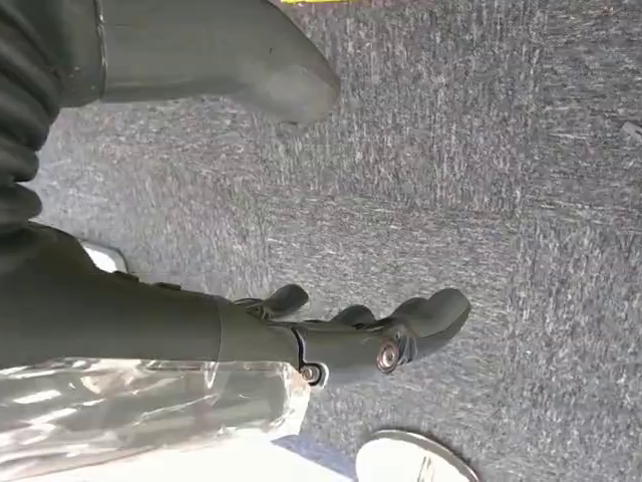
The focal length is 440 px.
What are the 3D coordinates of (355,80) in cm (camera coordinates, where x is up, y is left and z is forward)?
(25.2, -5.5, 68.1)

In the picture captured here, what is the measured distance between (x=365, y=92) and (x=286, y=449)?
103.6 cm

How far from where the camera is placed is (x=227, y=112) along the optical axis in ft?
2.778

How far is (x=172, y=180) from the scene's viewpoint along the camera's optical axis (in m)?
1.011

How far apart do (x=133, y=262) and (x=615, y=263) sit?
1143 mm

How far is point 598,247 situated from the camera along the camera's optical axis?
0.595 metres

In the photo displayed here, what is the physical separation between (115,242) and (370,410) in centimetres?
82.3

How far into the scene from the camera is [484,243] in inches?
26.87

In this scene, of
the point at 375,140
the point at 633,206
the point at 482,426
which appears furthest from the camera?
the point at 482,426

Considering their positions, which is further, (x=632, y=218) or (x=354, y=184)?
(x=354, y=184)

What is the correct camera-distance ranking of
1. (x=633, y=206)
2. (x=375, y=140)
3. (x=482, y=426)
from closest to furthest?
(x=633, y=206)
(x=375, y=140)
(x=482, y=426)

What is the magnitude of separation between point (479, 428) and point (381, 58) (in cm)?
72.4

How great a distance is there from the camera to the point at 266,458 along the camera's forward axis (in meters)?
1.286

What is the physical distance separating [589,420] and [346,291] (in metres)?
0.493

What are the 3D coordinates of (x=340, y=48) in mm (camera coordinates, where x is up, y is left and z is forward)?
(298, -31, 672)

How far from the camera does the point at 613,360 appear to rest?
655 millimetres

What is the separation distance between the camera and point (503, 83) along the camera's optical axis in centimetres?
57.1

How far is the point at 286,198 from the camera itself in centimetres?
85.8

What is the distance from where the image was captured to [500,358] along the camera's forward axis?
762 millimetres

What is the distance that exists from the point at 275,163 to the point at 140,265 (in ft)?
2.003

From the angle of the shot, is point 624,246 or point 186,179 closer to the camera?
point 624,246

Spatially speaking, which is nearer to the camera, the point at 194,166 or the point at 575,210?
the point at 575,210

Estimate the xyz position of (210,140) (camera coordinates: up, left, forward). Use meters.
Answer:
(0.205, 0.224, 0.899)
